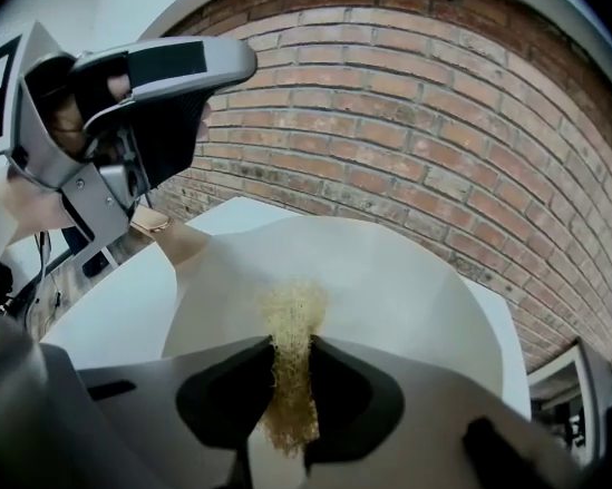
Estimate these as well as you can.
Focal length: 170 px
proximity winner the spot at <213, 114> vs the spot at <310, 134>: spot at <310, 134>
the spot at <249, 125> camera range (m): 0.47
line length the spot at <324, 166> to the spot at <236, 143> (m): 0.33
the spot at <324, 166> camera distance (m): 0.45
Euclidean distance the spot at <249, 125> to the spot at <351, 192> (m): 0.39
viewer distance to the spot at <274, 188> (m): 0.56
